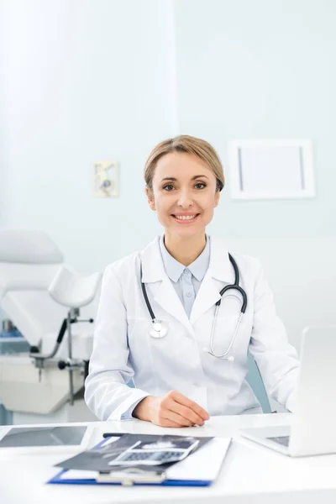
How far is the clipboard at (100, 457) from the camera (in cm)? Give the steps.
Edge pixels: (58, 464), (221, 467)
True size: about 18.6 cm
Apparent size = sqrt((221 - 58)^2 + (467 - 464)^2) = 163 px
Focal length: about 620 px
Depth = focal length * true size / apparent size = 620 * 18.6 / 163 = 70.7 cm
